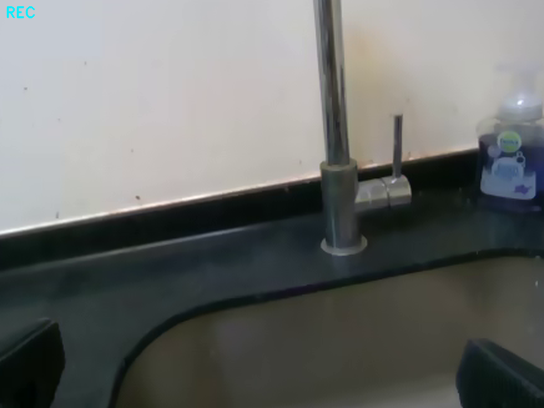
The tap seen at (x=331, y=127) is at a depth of 41 centimeters.
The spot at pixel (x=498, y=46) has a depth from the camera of 51 centimeters.
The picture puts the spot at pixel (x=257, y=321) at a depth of 40 centimeters.
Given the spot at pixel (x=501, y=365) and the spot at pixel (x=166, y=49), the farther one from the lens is the spot at pixel (x=166, y=49).
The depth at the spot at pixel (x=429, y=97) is 52 centimeters.
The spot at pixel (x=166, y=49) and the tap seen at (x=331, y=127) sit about 21 centimeters from each other.
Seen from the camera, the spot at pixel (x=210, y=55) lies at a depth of 46 centimeters.
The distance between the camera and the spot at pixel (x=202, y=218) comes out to 52 centimeters.
